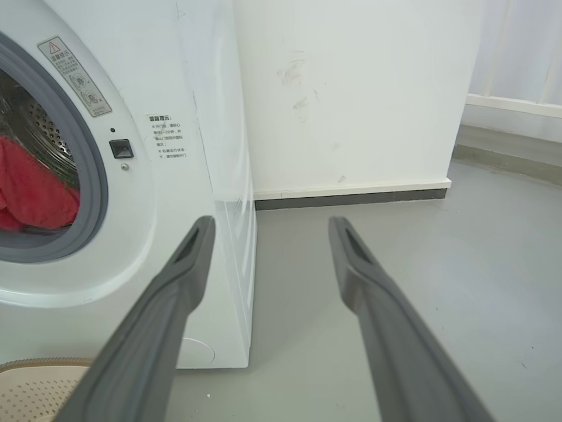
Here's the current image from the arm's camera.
| the spot at pixel [416, 204] camera distance | 105.7 centimetres |
| the spot at pixel [468, 147] distance from lens | 131.0 centimetres |
| lens-to-spot at pixel [528, 60] distance | 118.7 centimetres |
| distance to the spot at pixel [227, 26] minus distance to the spot at pixel [104, 270] | 10.4 centimetres |
| which farther the spot at pixel [484, 138] vs the spot at pixel [504, 377] | the spot at pixel [484, 138] |
| Distance (the spot at pixel [468, 147], the spot at pixel [504, 377]) | 105.0 centimetres |
